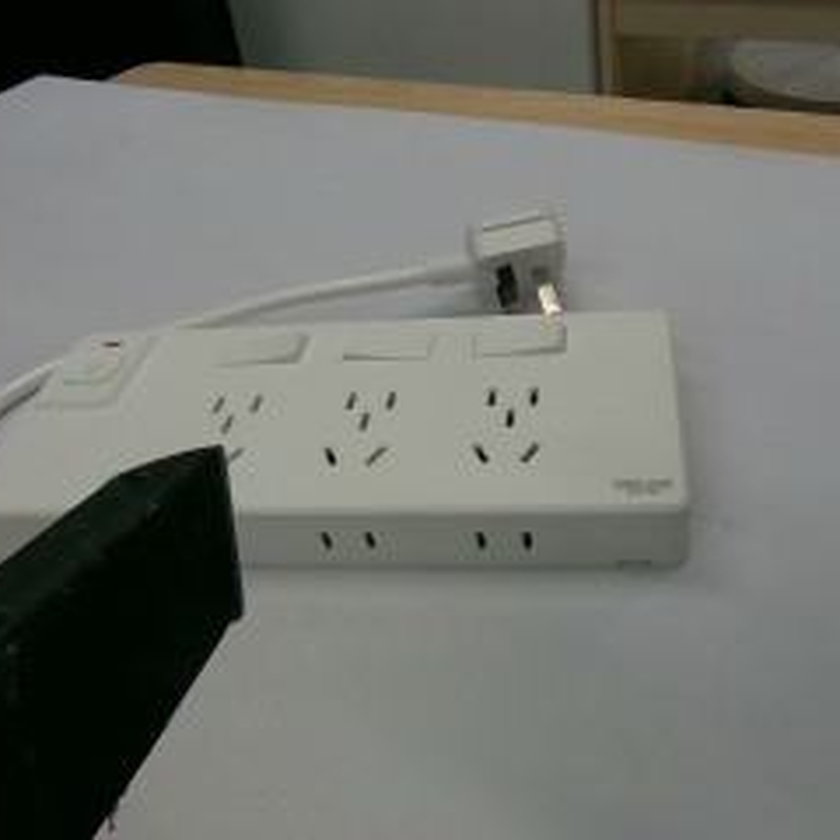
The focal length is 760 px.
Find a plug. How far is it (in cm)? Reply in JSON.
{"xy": [516, 250], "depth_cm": 27.9}
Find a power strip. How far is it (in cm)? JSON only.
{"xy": [460, 442], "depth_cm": 21.7}
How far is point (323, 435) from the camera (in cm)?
22.4
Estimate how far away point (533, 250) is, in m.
0.281
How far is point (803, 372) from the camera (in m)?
0.259
